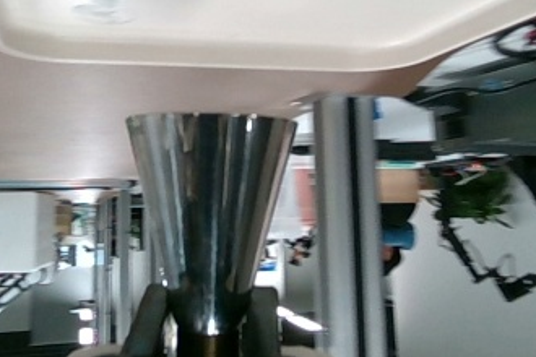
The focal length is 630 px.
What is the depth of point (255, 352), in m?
0.13
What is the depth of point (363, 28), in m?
0.33
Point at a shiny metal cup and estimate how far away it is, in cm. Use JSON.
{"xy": [208, 166], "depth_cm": 13.2}
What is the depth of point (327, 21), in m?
0.31
